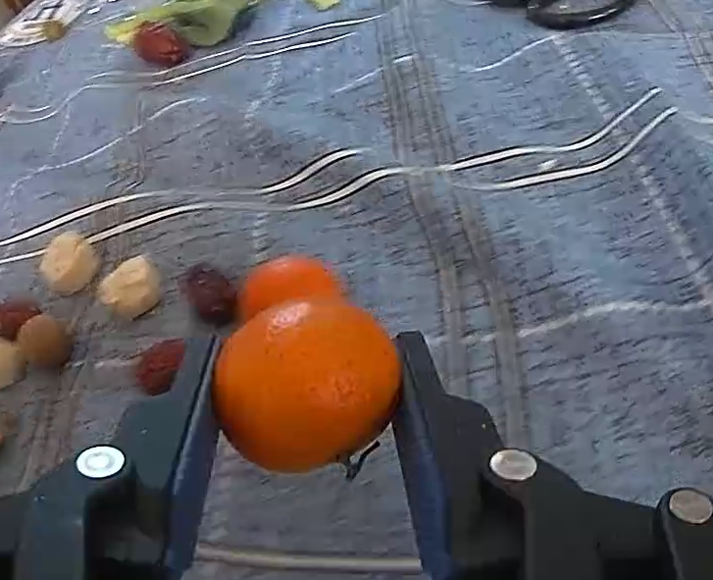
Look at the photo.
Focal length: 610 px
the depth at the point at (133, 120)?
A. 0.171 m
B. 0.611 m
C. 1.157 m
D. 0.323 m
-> D. 0.323 m
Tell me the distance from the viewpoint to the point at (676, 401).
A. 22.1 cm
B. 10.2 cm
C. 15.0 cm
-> C. 15.0 cm
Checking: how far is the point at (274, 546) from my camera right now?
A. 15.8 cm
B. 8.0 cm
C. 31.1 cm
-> A. 15.8 cm
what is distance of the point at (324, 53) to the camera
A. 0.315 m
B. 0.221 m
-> A. 0.315 m
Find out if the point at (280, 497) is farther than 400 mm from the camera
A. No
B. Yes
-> A. No
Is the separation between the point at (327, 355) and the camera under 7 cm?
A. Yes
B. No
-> B. No
